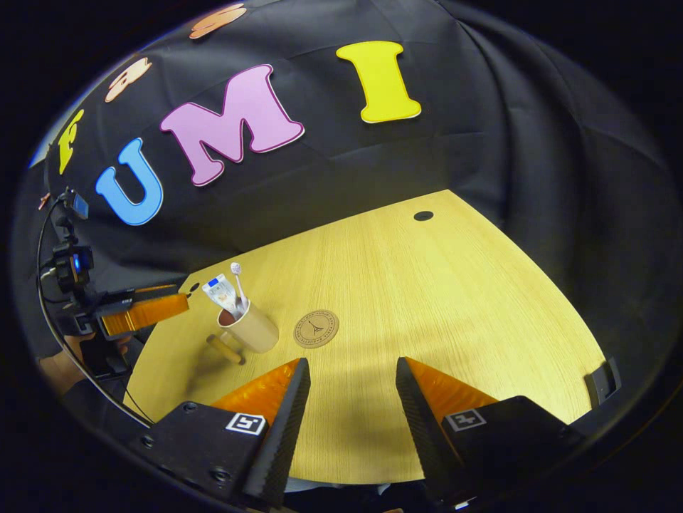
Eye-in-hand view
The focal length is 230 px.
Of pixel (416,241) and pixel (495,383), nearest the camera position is pixel (495,383).
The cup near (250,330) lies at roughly thirty-six centimetres from the camera.
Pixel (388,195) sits sixty-nine centimetres from the camera.
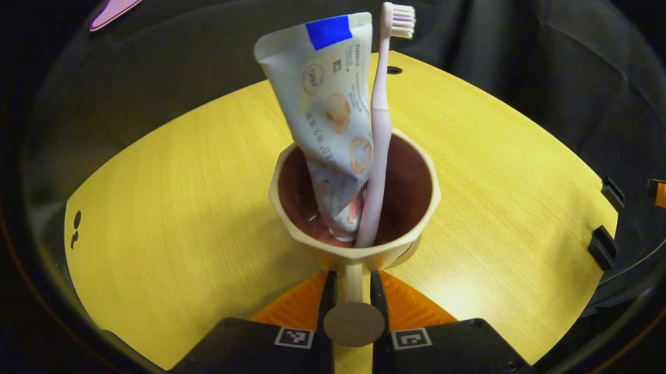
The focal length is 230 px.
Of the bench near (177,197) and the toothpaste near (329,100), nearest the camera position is the toothpaste.
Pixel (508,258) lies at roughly seventeen centimetres from the camera.
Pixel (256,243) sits twenty-one centimetres from the camera.
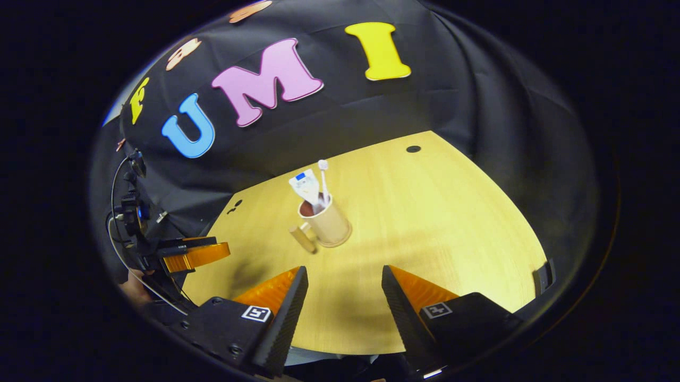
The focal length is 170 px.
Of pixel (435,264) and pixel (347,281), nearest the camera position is pixel (435,264).
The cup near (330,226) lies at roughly thirty-four centimetres from the camera.
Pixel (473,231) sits twenty-five centimetres from the camera.
